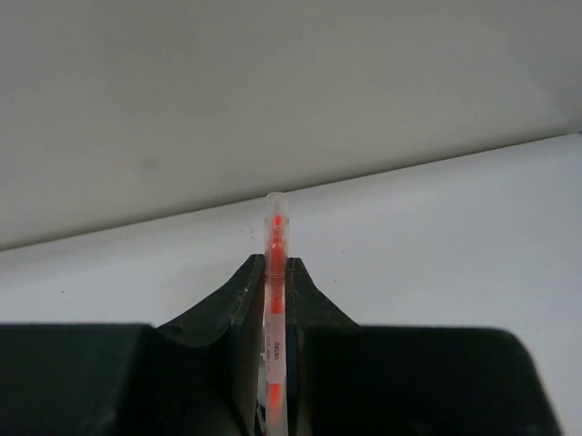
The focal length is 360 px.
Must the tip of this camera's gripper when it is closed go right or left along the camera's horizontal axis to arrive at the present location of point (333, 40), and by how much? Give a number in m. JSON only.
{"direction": "right", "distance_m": 0.040}

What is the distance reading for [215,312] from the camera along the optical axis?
0.283 ft

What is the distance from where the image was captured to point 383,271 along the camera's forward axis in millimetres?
386

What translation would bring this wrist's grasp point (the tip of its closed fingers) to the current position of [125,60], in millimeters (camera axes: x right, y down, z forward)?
(-98, -122, 76)

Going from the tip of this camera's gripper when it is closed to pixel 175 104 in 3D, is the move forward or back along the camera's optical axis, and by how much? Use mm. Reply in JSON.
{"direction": "forward", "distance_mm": 118}

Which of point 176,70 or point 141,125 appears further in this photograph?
point 141,125

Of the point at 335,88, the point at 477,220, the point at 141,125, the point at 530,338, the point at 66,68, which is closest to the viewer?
the point at 66,68

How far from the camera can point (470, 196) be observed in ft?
1.474

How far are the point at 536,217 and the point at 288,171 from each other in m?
0.320

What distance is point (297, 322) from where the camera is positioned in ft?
0.259

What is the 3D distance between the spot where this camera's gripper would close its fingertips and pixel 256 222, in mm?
253

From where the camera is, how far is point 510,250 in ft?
1.363

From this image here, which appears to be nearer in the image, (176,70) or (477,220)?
(176,70)

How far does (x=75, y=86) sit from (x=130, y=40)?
0.165 ft

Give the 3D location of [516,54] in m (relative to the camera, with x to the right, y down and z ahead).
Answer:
(0.225, -0.167, 0.345)

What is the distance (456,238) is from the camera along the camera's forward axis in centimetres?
41.6

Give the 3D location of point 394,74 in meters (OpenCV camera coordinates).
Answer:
(0.096, -0.133, 0.316)

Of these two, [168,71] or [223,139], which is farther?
[223,139]

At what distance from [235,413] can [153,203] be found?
32.5 centimetres

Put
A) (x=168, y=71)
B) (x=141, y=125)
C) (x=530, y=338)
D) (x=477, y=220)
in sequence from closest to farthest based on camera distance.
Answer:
(x=168, y=71) < (x=141, y=125) < (x=530, y=338) < (x=477, y=220)

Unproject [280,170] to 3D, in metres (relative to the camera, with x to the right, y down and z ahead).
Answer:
(-0.007, -0.058, 0.389)

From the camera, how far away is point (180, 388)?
47mm

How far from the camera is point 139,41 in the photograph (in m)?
0.217

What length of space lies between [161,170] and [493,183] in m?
0.411

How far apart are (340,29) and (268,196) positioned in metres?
0.202

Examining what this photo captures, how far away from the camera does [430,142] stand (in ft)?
1.441

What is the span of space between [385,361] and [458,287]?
1.312 feet
